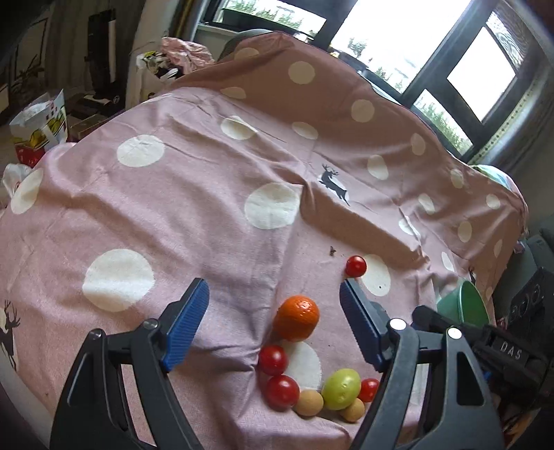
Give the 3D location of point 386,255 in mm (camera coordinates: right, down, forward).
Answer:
(175, 46, 309)

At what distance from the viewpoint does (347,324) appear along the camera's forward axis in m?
0.22

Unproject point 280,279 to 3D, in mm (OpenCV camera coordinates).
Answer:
(3, 51, 198)

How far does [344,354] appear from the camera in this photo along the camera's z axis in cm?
19.1

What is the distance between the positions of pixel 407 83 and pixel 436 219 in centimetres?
91.2

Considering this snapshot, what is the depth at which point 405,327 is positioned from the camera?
0.07 m

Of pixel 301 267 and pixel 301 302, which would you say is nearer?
pixel 301 302

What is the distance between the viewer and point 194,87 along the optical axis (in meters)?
0.38

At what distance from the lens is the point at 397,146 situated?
0.48 meters

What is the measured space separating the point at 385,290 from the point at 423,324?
0.15 metres

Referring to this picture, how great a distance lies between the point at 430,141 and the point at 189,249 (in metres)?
0.69

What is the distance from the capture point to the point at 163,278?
0.17 meters

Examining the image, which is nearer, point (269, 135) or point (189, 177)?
point (189, 177)

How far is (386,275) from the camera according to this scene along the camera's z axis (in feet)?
0.96

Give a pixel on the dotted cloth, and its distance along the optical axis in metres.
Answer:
(173, 194), 0.216 metres

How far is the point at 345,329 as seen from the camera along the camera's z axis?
21.1cm

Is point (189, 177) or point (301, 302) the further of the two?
point (189, 177)

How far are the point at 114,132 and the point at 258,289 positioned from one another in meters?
0.30

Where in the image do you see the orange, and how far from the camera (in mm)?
[297, 317], 159 mm
